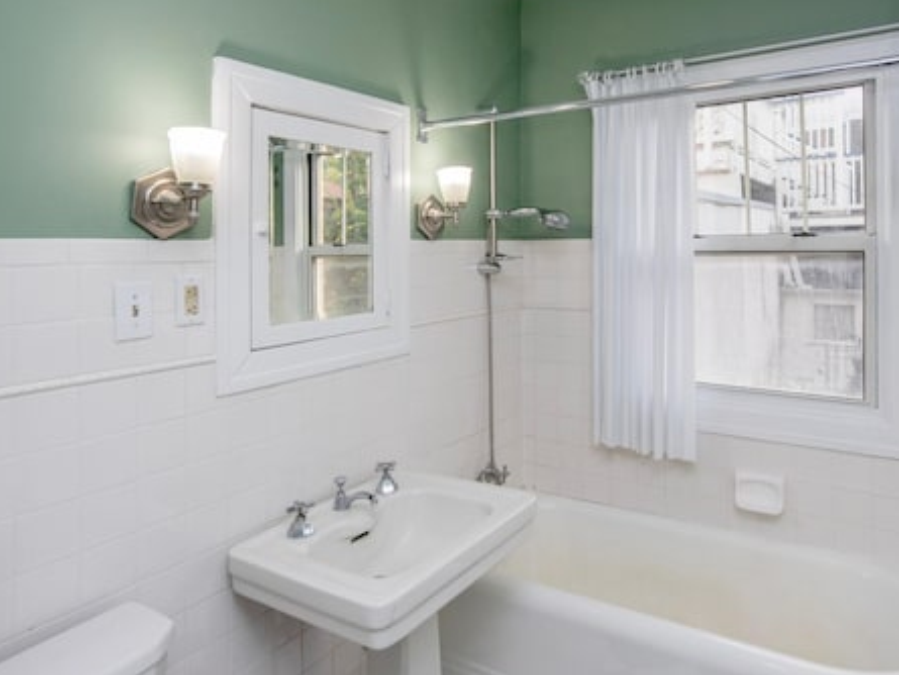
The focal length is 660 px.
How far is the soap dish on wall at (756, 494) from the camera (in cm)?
233.0
